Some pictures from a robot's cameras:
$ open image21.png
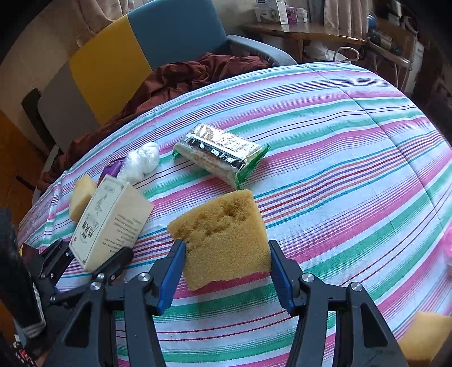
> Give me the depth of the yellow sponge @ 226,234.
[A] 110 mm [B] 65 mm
A
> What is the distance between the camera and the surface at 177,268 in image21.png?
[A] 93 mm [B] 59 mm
A
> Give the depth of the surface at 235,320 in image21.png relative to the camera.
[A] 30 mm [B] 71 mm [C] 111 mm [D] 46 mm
C
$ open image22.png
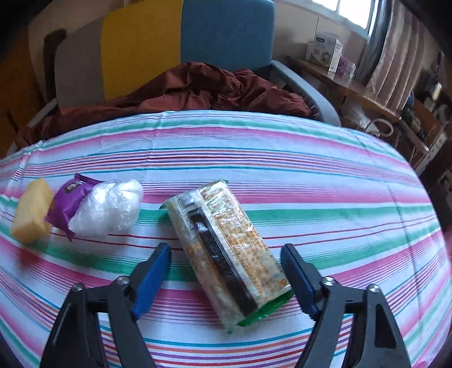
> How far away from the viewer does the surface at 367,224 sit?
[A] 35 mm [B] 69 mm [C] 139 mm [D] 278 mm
C
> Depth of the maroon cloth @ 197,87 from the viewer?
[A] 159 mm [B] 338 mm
B
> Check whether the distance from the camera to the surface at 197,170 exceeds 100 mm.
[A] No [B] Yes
B
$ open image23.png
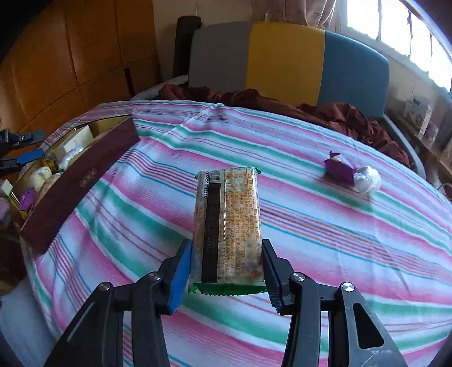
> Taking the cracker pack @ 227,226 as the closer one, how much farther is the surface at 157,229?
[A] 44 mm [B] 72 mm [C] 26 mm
A
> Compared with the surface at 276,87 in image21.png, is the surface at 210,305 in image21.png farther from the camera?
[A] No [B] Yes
A
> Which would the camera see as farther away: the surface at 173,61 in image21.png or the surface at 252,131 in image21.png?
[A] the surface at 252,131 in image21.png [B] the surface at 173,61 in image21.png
B
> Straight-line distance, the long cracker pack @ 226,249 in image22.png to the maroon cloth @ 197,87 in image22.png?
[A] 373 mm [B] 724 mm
A
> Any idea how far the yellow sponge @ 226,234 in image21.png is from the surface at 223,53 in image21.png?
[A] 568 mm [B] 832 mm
B
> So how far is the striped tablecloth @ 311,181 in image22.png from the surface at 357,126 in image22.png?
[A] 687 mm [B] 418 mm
A
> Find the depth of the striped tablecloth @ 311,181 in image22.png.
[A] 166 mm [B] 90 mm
A
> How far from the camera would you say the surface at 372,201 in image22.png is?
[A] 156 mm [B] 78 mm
A
